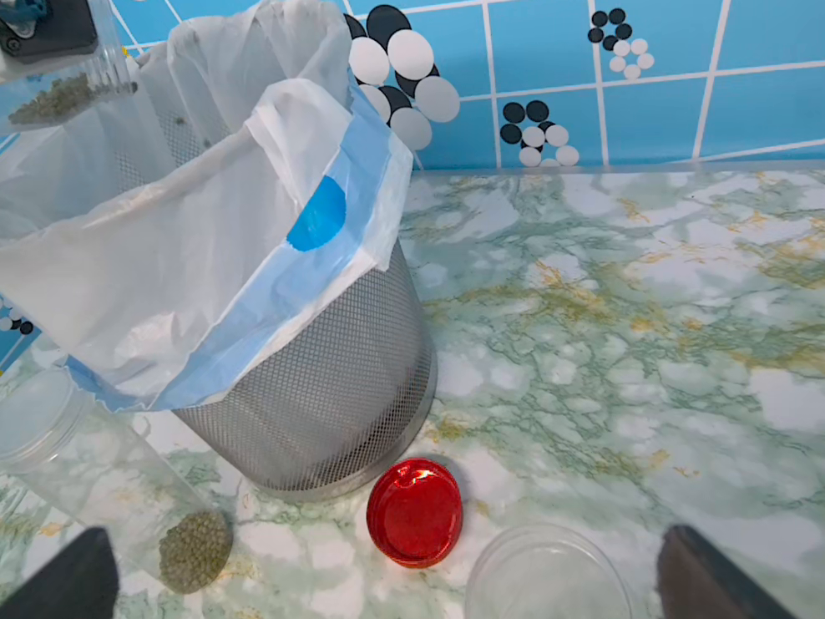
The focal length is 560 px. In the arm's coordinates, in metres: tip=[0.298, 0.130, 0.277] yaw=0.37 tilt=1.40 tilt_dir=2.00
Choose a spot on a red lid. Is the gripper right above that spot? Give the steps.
Red lid: at (416, 503)
Going straight down, the gripper lands: below the picture
Offset right in the picture: about -0.055 m
Offset up in the picture: about 0.160 m
Picture right, in the arm's axes = (cos(yaw), sin(yaw)) = (cos(0.37), sin(0.37)) = (0.932, 0.362)
Picture up, in the arm's axes = (-sin(yaw), cos(yaw)) = (-0.362, 0.932)
Move = offset right * picture right + offset up * picture up = -0.055 * (0.932, 0.362) + 0.160 * (-0.362, 0.932) = (-0.109, 0.129) m
New position = tip + move = (0.298, 0.130) + (-0.109, 0.129) = (0.189, 0.259) m
Distance to move = sqrt((-0.109)^2 + 0.129^2) = 0.169 m
Lined up (within 0.02 m)? 0.169 >= 0.02, so no
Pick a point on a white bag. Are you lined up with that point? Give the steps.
White bag: at (170, 224)
Going straight down, the gripper lands: below the picture
Offset right in the picture: about -0.098 m
Offset up in the picture: about 0.152 m
Picture right, in the arm's axes = (cos(yaw), sin(yaw)) = (cos(0.37), sin(0.37)) = (0.932, 0.362)
Picture up, in the arm's axes = (-sin(yaw), cos(yaw)) = (-0.362, 0.932)
Move = offset right * picture right + offset up * picture up = -0.098 * (0.932, 0.362) + 0.152 * (-0.362, 0.932) = (-0.146, 0.106) m
New position = tip + move = (0.298, 0.130) + (-0.146, 0.106) = (0.152, 0.236) m
Distance to move = sqrt((-0.146)^2 + 0.106^2) = 0.180 m
Lined up (within 0.02 m)? 0.180 >= 0.02, so no
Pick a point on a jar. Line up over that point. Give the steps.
Jar: at (53, 436)
Going straight down, the gripper lands: below the picture
Offset right in the picture: about -0.216 m
Offset up in the picture: about 0.135 m
Picture right, in the arm's axes = (cos(yaw), sin(yaw)) = (cos(0.37), sin(0.37)) = (0.932, 0.362)
Picture up, in the arm's axes = (-sin(yaw), cos(yaw)) = (-0.362, 0.932)
Move = offset right * picture right + offset up * picture up = -0.216 * (0.932, 0.362) + 0.135 * (-0.362, 0.932) = (-0.250, 0.048) m
New position = tip + move = (0.298, 0.130) + (-0.250, 0.048) = (0.048, 0.178) m
Distance to move = sqrt((-0.250)^2 + 0.048^2) = 0.255 m
Lined up before the move (within 0.02 m)? 0.255 >= 0.02, so no
